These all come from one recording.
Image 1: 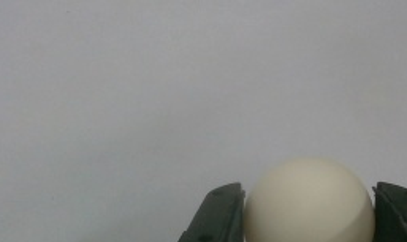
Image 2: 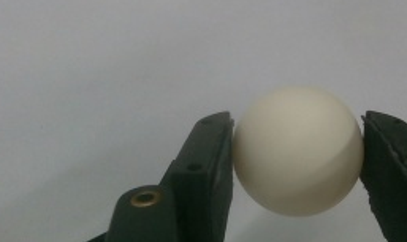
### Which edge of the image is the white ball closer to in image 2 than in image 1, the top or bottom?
top

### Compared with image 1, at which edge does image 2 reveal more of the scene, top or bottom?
bottom

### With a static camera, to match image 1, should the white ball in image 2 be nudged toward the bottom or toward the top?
toward the bottom

